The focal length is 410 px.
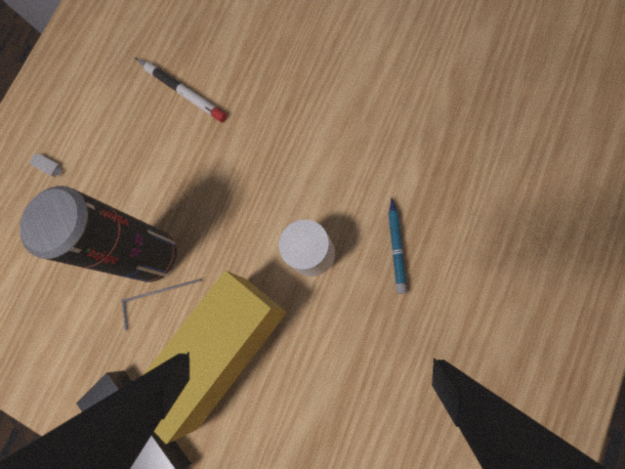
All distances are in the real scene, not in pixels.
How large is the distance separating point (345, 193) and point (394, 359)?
15.5 centimetres

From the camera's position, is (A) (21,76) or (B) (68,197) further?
(A) (21,76)

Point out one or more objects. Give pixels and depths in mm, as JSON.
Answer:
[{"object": "can", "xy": [95, 236], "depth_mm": 295}, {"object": "plug", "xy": [46, 165], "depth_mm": 456}, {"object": "block", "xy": [216, 349], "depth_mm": 325}, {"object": "cylinder", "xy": [307, 247], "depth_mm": 343}, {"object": "pen", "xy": [396, 249], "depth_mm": 361}, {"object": "hex key", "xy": [149, 294], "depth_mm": 401}]

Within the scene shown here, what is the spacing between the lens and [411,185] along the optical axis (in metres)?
0.382

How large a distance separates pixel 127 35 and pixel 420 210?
0.399 metres

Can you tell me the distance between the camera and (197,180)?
1.395 ft

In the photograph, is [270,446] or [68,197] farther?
[270,446]

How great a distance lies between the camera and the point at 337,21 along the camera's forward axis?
441 millimetres

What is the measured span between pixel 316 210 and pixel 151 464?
0.258 metres

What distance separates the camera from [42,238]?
0.927ft

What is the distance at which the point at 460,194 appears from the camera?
0.372 meters

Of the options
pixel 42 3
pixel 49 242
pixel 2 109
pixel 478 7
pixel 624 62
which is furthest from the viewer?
pixel 42 3

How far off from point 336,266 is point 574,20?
1.067ft

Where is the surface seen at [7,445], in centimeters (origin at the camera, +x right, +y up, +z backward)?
(-94.7, -65.3, -128.3)

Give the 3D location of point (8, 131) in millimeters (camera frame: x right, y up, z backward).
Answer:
(-359, 122, -488)

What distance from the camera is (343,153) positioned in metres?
0.403

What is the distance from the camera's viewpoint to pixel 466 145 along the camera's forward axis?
0.382 meters

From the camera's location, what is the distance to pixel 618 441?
0.999 meters
